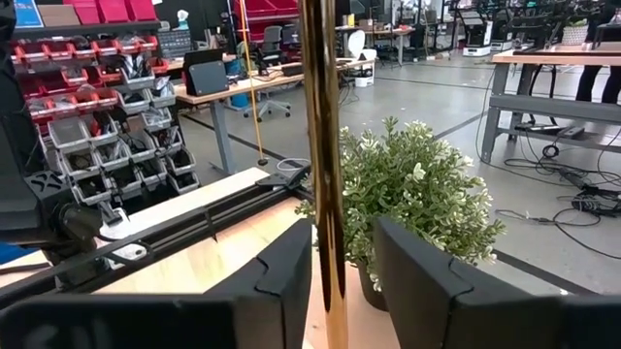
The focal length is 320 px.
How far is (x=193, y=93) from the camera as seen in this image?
1991 millimetres

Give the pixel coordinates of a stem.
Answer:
[320,252]

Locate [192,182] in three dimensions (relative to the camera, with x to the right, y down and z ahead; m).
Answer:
(-0.856, 0.042, 2.236)

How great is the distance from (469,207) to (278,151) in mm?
2766

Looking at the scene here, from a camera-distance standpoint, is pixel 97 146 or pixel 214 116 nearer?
pixel 97 146

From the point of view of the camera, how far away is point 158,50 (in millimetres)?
1894

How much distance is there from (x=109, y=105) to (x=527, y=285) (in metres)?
2.38

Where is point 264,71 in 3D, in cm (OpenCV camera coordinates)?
(-38.7, -86.0, 253.9)

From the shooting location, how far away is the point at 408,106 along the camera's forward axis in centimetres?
403.5

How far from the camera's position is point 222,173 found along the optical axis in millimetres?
2621

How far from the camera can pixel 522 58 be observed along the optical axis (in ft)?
6.85

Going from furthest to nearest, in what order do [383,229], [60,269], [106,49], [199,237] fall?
[106,49]
[199,237]
[60,269]
[383,229]

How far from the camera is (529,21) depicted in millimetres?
2272

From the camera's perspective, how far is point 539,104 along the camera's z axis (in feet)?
7.37

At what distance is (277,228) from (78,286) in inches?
11.63

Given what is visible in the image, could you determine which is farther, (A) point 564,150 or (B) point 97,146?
(A) point 564,150

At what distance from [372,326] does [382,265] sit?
310 millimetres

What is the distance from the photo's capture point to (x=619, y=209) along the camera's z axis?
183.1 centimetres
